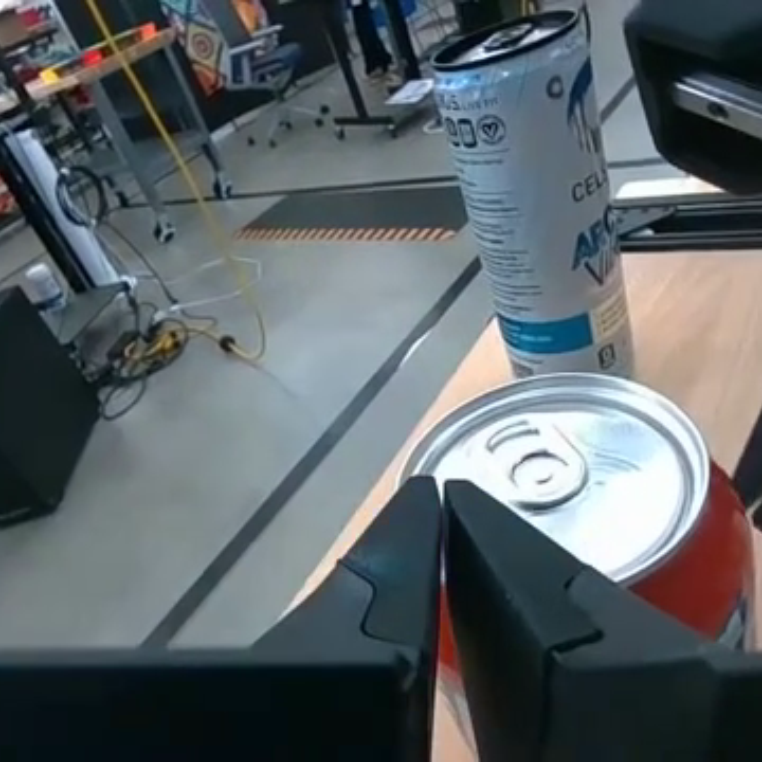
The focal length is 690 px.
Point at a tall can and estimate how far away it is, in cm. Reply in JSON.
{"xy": [515, 96], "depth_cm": 23.4}
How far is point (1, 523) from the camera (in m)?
2.171
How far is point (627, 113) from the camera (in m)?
3.282
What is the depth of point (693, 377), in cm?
30.3
